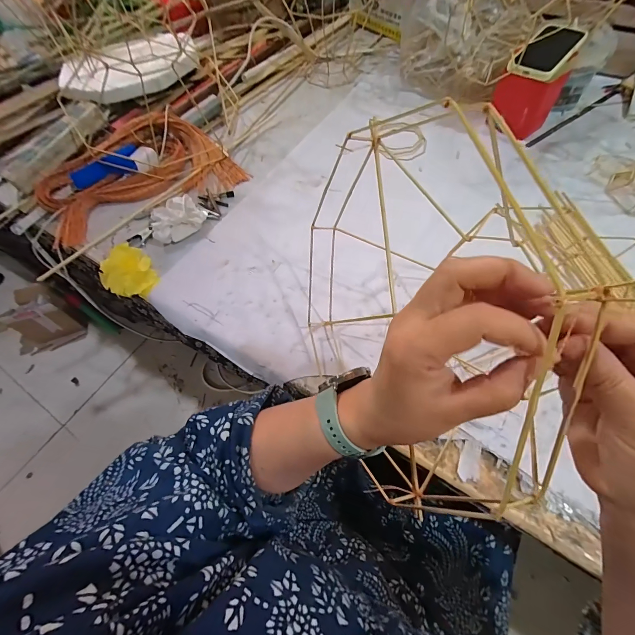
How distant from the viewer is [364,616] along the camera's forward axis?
0.257 metres

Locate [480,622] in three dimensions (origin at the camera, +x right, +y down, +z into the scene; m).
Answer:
(0.191, 0.359, 0.385)

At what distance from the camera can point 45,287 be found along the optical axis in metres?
1.331

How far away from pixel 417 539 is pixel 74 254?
28.39 inches

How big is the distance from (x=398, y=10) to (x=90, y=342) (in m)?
1.654

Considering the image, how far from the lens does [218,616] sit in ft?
0.621

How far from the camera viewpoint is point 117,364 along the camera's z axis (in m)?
1.333

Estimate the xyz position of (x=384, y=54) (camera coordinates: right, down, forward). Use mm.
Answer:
(188, -730, 910)

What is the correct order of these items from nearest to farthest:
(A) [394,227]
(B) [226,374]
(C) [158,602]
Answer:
(C) [158,602] → (A) [394,227] → (B) [226,374]

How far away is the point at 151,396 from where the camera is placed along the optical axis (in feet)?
4.288

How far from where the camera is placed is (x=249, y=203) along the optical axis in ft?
2.102

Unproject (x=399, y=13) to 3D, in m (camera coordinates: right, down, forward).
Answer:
(0.226, -0.841, 0.905)

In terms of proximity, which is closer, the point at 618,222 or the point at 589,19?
the point at 618,222

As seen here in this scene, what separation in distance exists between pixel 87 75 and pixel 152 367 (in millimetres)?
953

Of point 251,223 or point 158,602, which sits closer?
point 158,602

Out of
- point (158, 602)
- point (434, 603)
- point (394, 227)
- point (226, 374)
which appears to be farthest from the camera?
point (226, 374)

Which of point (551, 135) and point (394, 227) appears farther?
point (551, 135)

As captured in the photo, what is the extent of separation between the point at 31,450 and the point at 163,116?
4.066ft

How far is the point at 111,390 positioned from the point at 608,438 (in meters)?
1.498

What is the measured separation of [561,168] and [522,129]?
0.381 ft

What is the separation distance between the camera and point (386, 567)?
1.377ft

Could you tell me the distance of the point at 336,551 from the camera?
41.7cm

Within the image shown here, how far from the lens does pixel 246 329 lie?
49.3 centimetres
